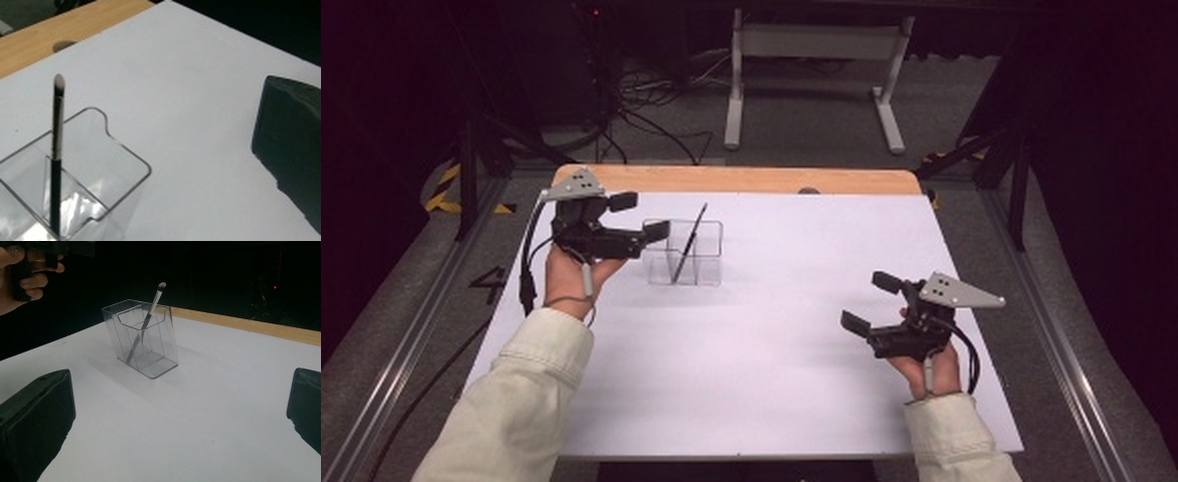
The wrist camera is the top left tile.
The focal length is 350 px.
**Question:** Is the spot at (183, 87) nearer than 19 centimetres to the camera or not? Yes or no?
**Answer:** no

**Question:** So how far away from us is the pen at (55, 158) in this picture, in centimetres? No need to be exact.
**Answer:** approximately 21 centimetres

**Question:** What's the camera's distance to the spot at (150, 225), in centimetres? No need to be exact.
**Answer:** approximately 30 centimetres

**Question:** Compute the depth of the spot at (60, 47) in camera coordinates. [centimetres] No need to be exact.
**Answer:** approximately 49 centimetres

**Question:** So how far is the pen at (55, 158) from the spot at (150, 225), in centimetres? No need to be exact.
**Answer:** approximately 13 centimetres

**Question:** What is the direct line distance between the spot at (21, 124) and the spot at (112, 159), in centimetres? No need to be exact.
**Answer:** approximately 15 centimetres

**Question:** depth of the spot at (195, 231)
[centimetres] No need to be exact.
**Answer:** approximately 31 centimetres

**Question:** What depth does the camera see the spot at (21, 124) at, in centimetres? No need to be exact.
**Answer:** approximately 34 centimetres

